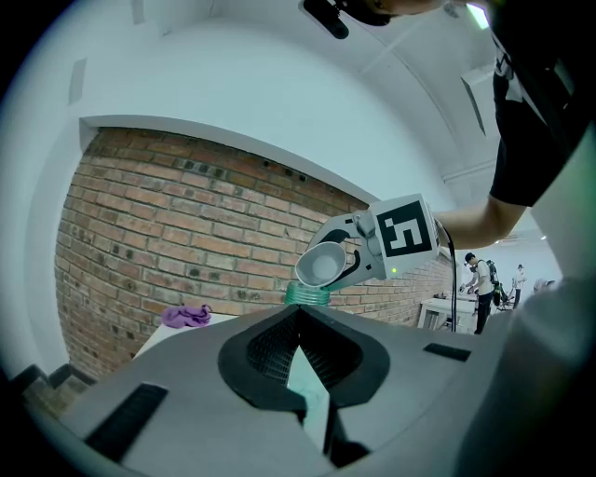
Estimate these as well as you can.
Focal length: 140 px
Point to the cup.
=> x=321, y=264
